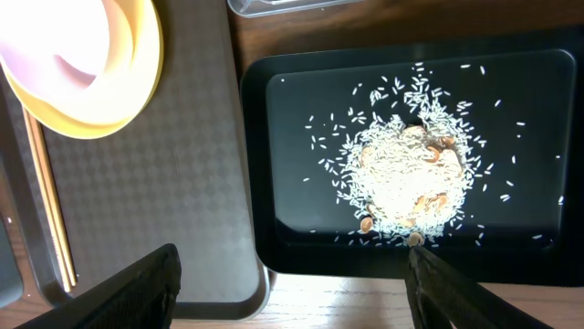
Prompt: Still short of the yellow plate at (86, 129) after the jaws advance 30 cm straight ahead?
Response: No.

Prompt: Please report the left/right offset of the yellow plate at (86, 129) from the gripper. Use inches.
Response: 8.5 in left.

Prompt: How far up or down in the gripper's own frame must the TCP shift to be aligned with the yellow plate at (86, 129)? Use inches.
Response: 1.0 in down.

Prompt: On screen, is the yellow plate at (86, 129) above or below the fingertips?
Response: Above.

